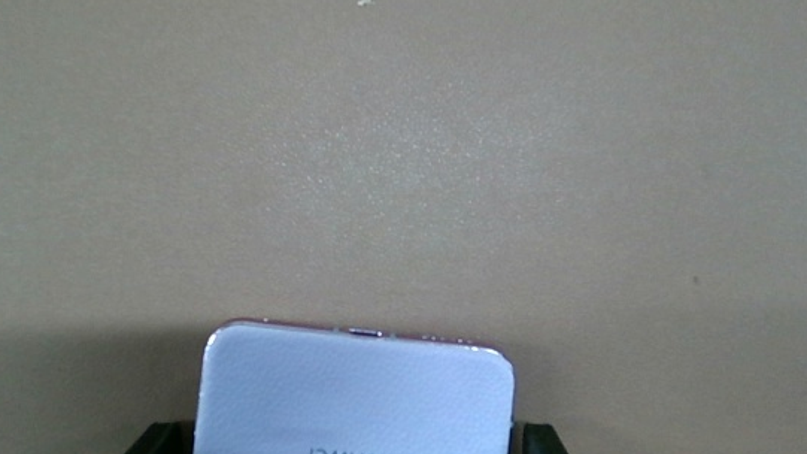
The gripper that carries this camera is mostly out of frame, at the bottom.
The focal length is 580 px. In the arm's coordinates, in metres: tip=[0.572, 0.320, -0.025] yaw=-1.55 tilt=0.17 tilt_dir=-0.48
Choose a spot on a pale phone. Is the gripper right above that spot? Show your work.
Pale phone: at (349, 450)
Spot straight below the gripper: (353, 437)
Gap right in the image ~ -0.002 m
Gap up in the image ~ 0.007 m, after correcting for the viewing angle (in raw pixels, the point is below the landing spot)
Image right, in the arm's axes = (cos(yaw), sin(yaw)) = (cos(-1.55), sin(-1.55)) = (0.021, -1.000)
Image up, in the arm's axes = (-sin(yaw), cos(yaw)) = (1.000, 0.021)
Move = gap right * image right + gap up * image up = -0.002 * (0.021, -1.000) + 0.007 * (1.000, 0.021) = (0.007, 0.002) m
New position = tip + move = (0.572, 0.320) + (0.007, 0.002) = (0.579, 0.322) m
Distance to move = sqrt(0.007**2 + 0.002**2) = 0.007 m
Lined up (within 0.02 m)? 0.007 < 0.02, so yes
